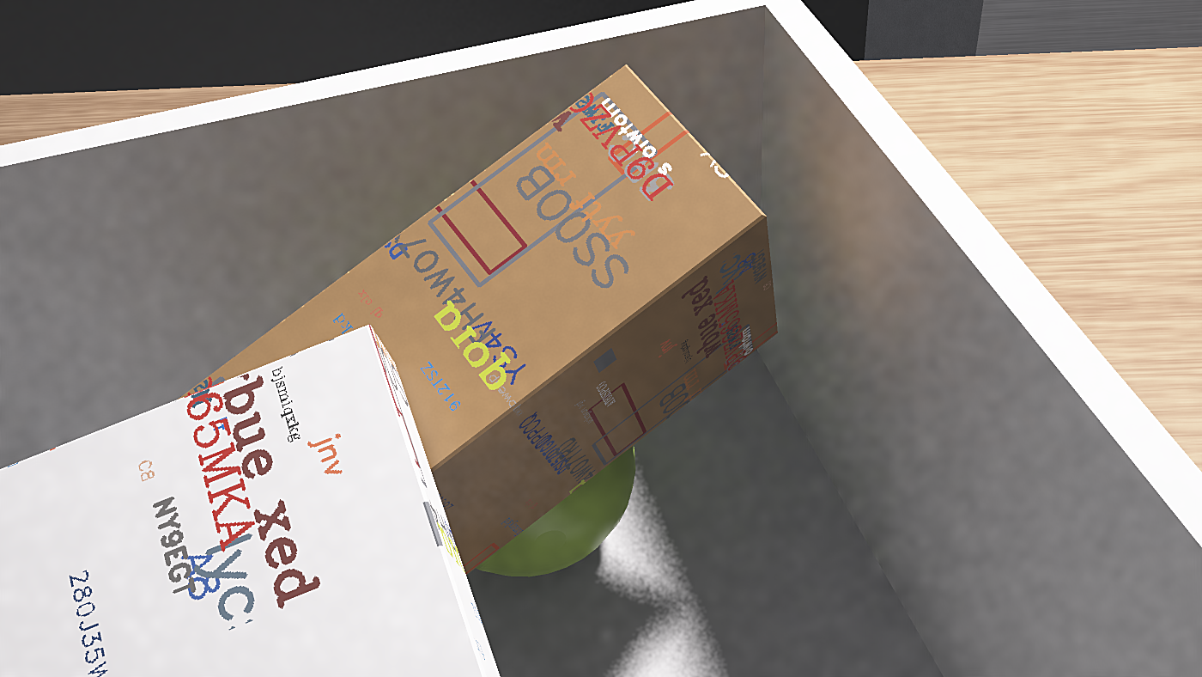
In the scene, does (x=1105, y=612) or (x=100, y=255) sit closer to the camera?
(x=1105, y=612)

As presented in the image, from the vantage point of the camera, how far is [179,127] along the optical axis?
0.437 m

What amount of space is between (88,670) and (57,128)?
52.0 cm

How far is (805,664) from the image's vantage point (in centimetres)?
46.9

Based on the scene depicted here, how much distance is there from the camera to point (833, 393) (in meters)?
0.502

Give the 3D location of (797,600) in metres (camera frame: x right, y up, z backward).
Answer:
(0.071, -0.095, -0.488)

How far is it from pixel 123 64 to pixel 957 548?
1.959 m

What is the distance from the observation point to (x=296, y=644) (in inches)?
12.08

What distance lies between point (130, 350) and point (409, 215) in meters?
0.113

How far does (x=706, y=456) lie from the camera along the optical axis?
542 millimetres

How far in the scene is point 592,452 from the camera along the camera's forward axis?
422mm

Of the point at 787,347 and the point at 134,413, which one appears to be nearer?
the point at 134,413

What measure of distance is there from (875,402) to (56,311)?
0.935 feet

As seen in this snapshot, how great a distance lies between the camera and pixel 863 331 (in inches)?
17.95

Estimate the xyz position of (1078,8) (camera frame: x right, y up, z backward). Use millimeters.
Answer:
(367, 254, -1035)

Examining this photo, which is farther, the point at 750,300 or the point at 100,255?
the point at 100,255

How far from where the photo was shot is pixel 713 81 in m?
0.486
